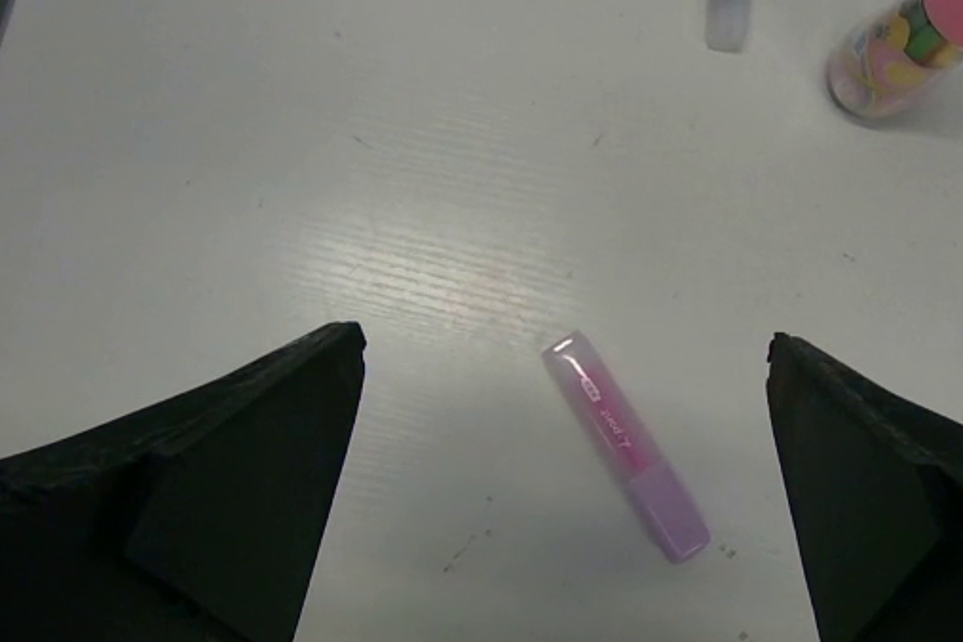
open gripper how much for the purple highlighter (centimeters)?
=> 2.3
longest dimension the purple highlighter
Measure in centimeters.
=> 11.5
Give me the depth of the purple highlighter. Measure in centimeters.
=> 34.5
